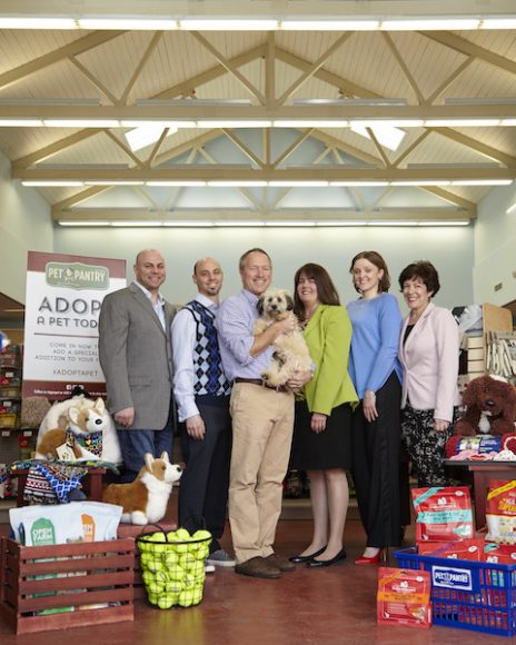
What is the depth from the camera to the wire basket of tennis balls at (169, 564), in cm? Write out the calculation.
Opposite edges: (179, 528), (179, 607)
Actual span parallel to the image plane ≈ 30.2 cm
Span in pixels = 607 − 528 = 79 px
Focal length ≈ 770 px
Depth = focal length × actual span / span in pixels = 770 × 30.2 / 79 = 294.4 cm
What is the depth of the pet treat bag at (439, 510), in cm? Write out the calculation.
Opposite edges: (414, 513), (473, 513)
Actual span parallel to the image plane ≈ 24.1 cm
Span in pixels = 473 − 414 = 59 px
Depth = focal length × actual span / span in pixels = 770 × 24.1 / 59 = 314.5 cm
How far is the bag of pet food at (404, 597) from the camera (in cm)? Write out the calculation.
Opposite edges: (404, 568), (404, 625)
Actual span parallel to the image plane ≈ 20.5 cm
Span in pixels = 625 − 568 = 57 px
Depth = focal length × actual span / span in pixels = 770 × 20.5 / 57 = 276.9 cm
